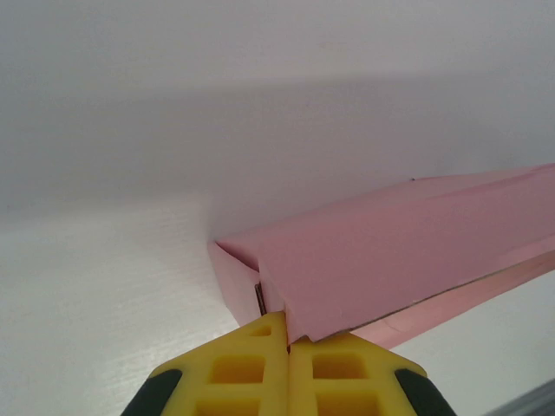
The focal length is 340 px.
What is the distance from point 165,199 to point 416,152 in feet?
0.55

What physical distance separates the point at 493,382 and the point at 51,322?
1.019ft

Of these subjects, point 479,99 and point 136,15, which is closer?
point 136,15

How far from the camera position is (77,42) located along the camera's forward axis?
0.17 metres

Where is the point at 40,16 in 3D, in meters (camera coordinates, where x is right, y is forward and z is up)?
(-0.113, 0.162, 0.092)

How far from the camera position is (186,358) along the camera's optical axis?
2.70 inches

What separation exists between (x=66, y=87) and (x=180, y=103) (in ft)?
0.18

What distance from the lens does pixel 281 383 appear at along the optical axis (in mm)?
60

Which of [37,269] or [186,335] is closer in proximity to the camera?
[37,269]

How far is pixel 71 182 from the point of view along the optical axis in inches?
6.64

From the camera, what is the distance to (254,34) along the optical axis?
0.643 feet

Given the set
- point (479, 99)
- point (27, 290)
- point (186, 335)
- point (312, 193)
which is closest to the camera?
point (27, 290)

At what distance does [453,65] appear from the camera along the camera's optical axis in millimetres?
243

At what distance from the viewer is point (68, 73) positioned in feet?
0.55

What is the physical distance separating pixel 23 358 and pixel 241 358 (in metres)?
0.15

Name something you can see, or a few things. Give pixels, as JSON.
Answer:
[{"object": "paper box", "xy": [408, 243]}]

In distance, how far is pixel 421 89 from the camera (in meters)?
0.23

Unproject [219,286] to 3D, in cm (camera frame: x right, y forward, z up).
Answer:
(-3.1, 19.2, -4.4)
